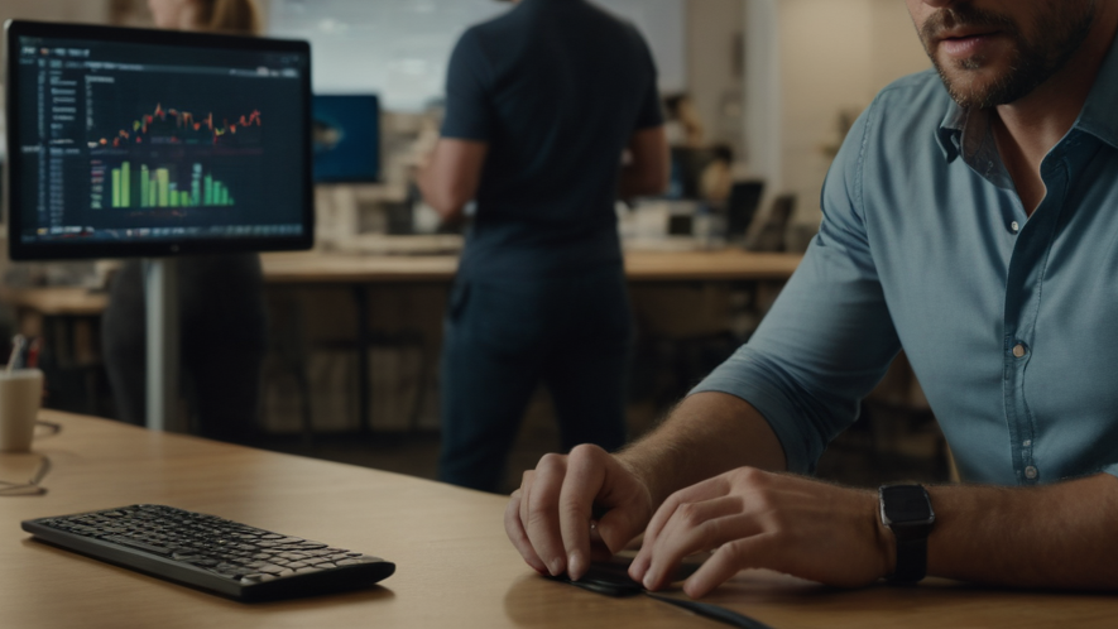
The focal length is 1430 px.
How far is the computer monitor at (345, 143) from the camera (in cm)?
525.4
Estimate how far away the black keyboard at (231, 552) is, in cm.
119.9
